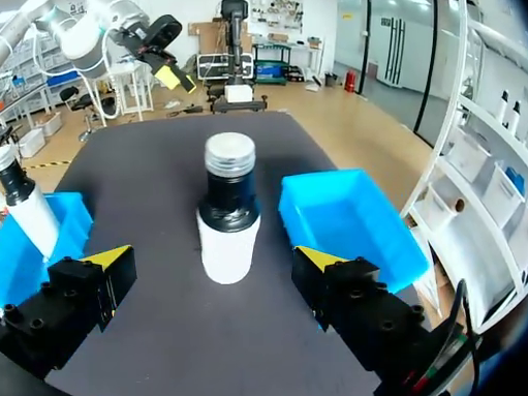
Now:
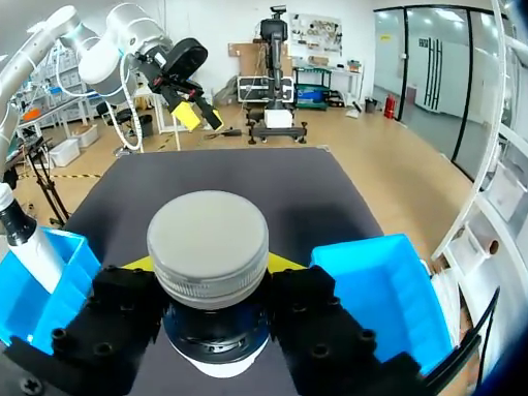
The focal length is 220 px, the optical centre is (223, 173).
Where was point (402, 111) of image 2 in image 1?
[363, 85]
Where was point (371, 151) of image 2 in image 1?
[332, 122]
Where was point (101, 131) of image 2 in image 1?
[65, 118]
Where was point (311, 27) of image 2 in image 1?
[272, 5]
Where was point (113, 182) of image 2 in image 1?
[92, 152]
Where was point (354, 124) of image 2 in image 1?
[314, 97]
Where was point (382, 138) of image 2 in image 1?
[343, 109]
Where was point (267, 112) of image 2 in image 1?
[227, 87]
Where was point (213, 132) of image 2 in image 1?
[175, 110]
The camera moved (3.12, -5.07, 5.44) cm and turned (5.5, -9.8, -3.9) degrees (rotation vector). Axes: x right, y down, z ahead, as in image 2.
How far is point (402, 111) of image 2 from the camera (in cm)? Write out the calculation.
In image 1: (363, 85)
Lens distortion: too large to triangulate
Estimated depth ≈ 296.4 cm
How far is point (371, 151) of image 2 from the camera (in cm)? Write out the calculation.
In image 1: (332, 122)
Lens distortion: too large to triangulate
Estimated depth ≈ 220.5 cm
